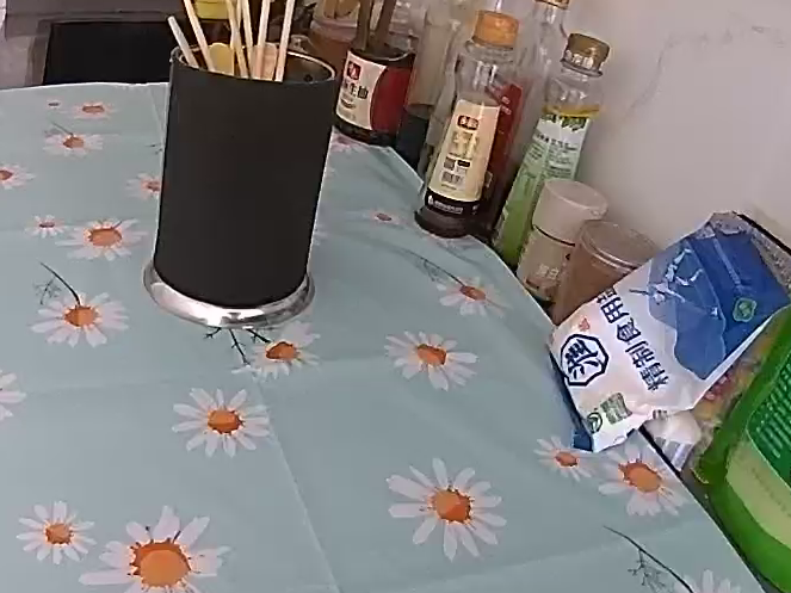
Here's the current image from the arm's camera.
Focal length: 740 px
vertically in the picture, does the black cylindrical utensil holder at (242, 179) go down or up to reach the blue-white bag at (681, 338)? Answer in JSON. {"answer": "down"}
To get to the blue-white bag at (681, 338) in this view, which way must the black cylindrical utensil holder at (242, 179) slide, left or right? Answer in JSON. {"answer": "right"}
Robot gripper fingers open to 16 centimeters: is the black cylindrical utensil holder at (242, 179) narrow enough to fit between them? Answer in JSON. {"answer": true}
